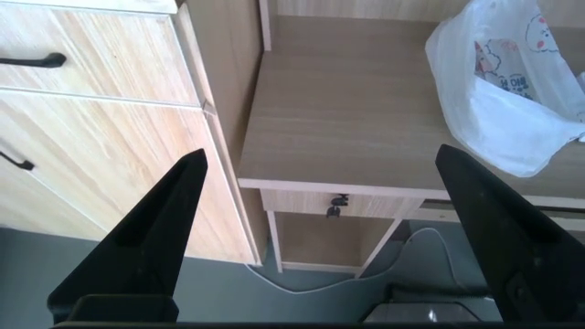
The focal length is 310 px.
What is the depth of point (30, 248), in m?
1.152
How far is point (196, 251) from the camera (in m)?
0.957
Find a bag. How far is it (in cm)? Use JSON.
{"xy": [512, 100], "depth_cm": 38.1}
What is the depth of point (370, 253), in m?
0.830
